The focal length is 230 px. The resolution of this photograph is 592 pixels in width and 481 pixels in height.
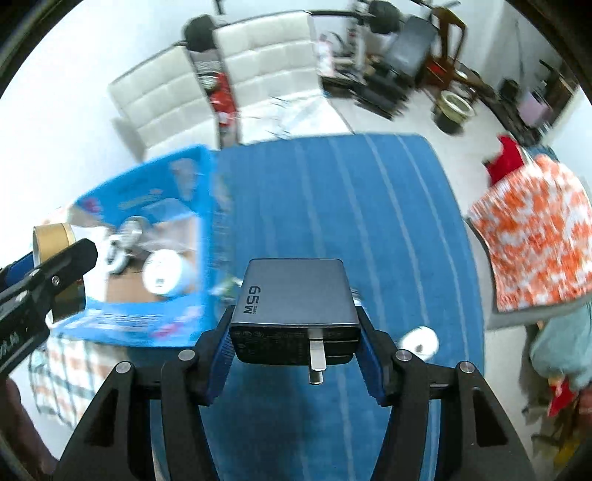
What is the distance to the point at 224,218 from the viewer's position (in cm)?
31.3

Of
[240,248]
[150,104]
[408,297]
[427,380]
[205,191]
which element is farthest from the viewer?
[150,104]

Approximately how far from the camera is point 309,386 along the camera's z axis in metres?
0.262

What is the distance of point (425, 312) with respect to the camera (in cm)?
27.5

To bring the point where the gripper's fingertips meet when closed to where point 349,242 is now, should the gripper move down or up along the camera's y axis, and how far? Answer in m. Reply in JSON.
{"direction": "up", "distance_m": 0.050}

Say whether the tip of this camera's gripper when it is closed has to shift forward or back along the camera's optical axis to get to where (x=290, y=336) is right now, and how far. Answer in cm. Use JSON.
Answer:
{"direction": "back", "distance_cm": 4.2}

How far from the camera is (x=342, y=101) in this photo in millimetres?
1383

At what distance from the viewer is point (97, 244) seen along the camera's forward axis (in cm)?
32.9

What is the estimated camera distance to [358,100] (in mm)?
1343

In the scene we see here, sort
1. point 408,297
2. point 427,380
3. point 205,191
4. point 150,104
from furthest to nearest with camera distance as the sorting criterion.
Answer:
point 150,104 > point 408,297 > point 205,191 > point 427,380

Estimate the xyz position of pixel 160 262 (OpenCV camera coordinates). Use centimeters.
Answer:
(-19.0, 1.6, 28.6)

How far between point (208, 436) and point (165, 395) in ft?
1.052

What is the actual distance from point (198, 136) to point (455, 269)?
1009 millimetres

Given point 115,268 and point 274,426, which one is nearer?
point 274,426

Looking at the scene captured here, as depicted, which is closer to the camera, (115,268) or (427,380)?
(427,380)

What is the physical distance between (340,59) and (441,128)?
1012mm

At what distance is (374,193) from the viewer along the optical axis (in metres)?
0.335

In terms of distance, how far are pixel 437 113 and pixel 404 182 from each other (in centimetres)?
156.7

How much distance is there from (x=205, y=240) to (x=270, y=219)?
13.6 centimetres

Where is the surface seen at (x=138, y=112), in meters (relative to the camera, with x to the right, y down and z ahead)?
(-0.686, -0.619, 0.693)

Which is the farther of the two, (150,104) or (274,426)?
(150,104)

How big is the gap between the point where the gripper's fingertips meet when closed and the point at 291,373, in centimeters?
18.8

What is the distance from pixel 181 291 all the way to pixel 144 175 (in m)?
0.183

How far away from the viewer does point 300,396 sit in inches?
10.19

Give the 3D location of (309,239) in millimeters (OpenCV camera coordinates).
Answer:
(22, -18, 323)

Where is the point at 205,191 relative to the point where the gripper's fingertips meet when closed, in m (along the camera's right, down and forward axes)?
(-0.100, -0.105, 0.108)

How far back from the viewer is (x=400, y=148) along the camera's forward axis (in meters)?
0.357
